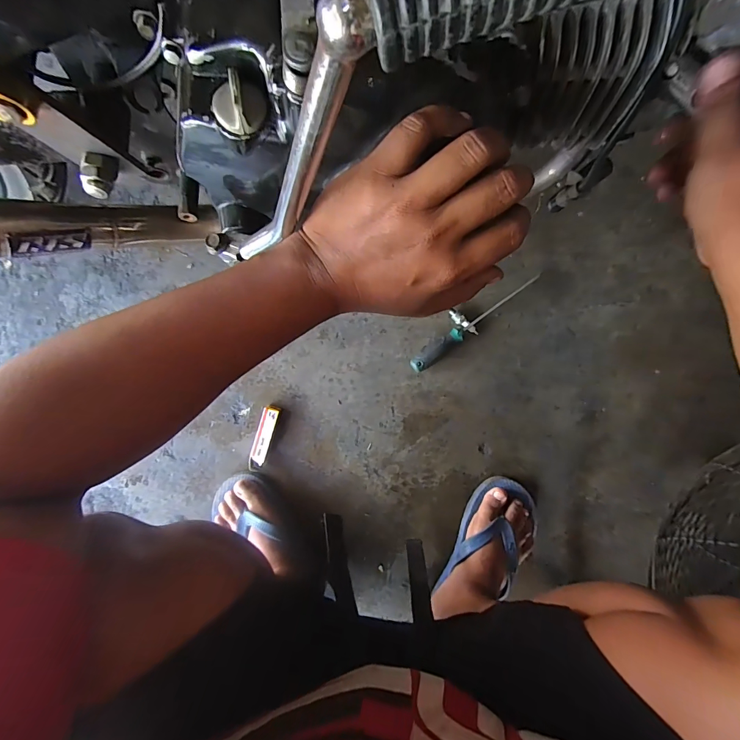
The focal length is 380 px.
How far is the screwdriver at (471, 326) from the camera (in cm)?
55.9
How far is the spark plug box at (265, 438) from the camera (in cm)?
56.5
